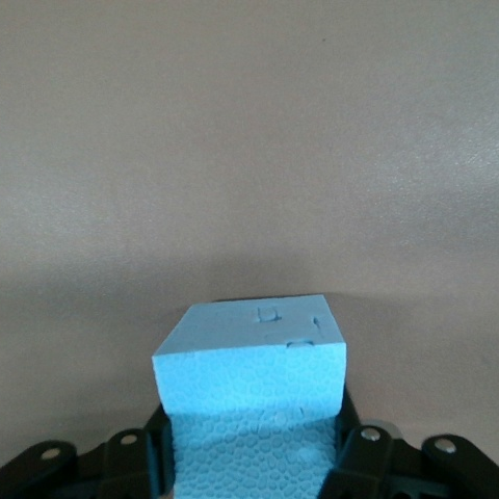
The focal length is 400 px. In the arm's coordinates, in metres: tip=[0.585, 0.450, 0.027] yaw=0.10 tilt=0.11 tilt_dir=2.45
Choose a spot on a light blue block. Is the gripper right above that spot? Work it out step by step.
Light blue block: pixel (253, 390)
Spot straight below the gripper: (259, 397)
Offset right in the picture ~ 0.003 m
Offset up in the picture ~ 0.020 m
Picture right, in the arm's axes = (cos(yaw), sin(yaw)) = (cos(0.10), sin(0.10)) = (0.995, 0.100)
Picture up, in the arm's axes = (-sin(yaw), cos(yaw)) = (-0.100, 0.995)
Move = offset right * picture right + offset up * picture up = 0.003 * (0.995, 0.100) + 0.020 * (-0.100, 0.995) = (0.001, 0.020) m
New position = tip + move = (0.585, 0.450) + (0.001, 0.020) = (0.586, 0.470) m
Distance to move = sqrt(0.001**2 + 0.020**2) = 0.02002 m
Lined up (within 0.02 m)? 0.02002 >= 0.02, so no
